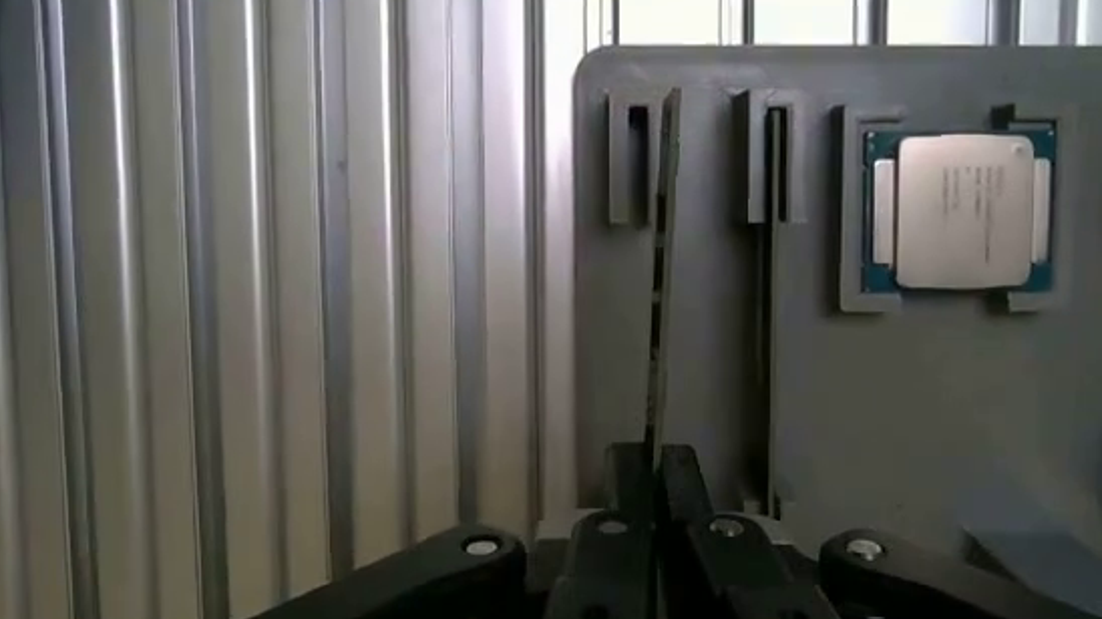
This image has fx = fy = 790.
Prompt: How much is the width of the processor chip near 964,185 (cm)?
Response: 3.8

